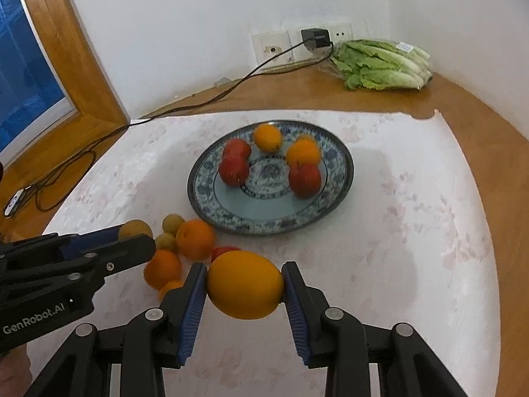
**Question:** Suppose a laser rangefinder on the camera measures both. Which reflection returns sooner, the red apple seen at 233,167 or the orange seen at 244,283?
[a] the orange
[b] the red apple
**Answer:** [a] the orange

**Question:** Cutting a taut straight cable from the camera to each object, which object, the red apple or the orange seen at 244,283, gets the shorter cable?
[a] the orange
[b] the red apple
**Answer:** [a] the orange

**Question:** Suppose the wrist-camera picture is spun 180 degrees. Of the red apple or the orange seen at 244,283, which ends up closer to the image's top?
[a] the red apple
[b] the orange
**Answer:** [b] the orange

